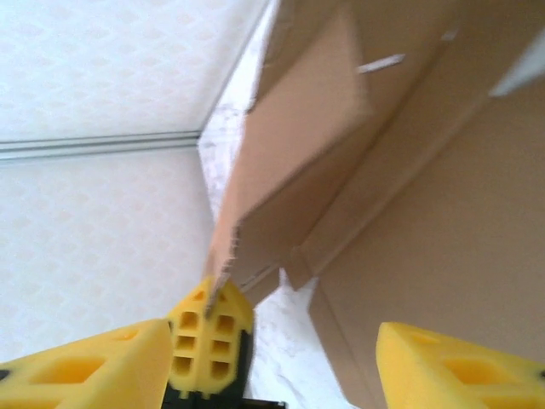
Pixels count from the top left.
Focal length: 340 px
Would the hand remain short of the box @ (387, 181) following a 8.6 cm forward move along its axis? Answer: yes
gripper to the box @ (387, 181): go left or go right? Answer: right
